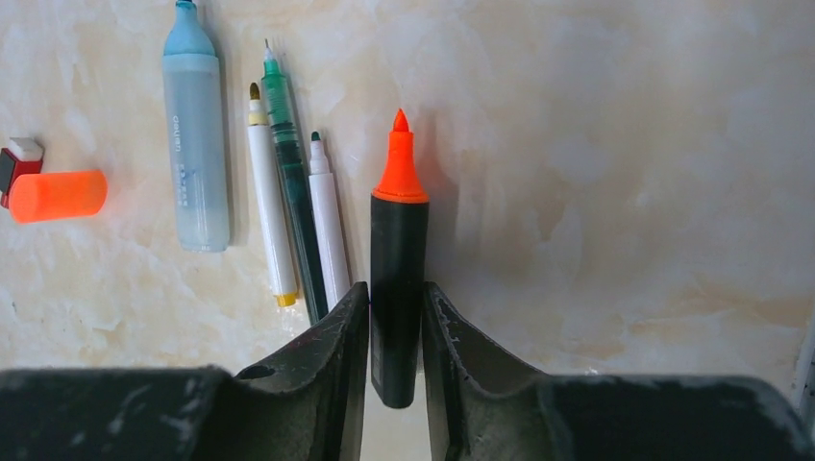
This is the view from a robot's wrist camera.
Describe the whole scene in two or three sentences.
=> A dark two-fingered gripper reaches in from the bottom of the view over a cream, marbled surface. Between its fingers is a black highlighter with an orange tip, and several pens, a light blue bottle-like item, an orange cap and a small eraser-like block lie to the left. The right side of the surface is mostly empty.
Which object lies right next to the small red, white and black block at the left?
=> The orange cap
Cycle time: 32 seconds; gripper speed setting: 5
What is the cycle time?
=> 32 seconds
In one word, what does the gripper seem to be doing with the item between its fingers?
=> Grasping
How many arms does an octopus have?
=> An octopus has eight arms.
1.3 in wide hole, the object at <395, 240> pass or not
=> yes
